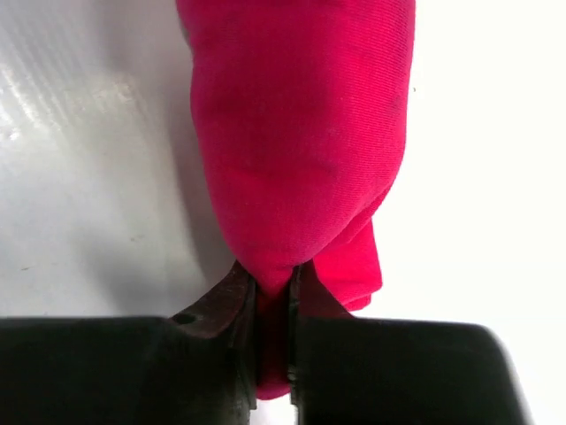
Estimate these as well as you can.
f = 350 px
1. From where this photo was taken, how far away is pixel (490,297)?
0.290 metres.
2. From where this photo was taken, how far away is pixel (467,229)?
0.251 metres.
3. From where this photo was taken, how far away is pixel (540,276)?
0.335 metres.
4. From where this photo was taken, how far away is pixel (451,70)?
0.208 metres.
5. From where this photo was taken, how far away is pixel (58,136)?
0.114 metres.
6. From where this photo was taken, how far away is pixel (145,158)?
0.129 metres.
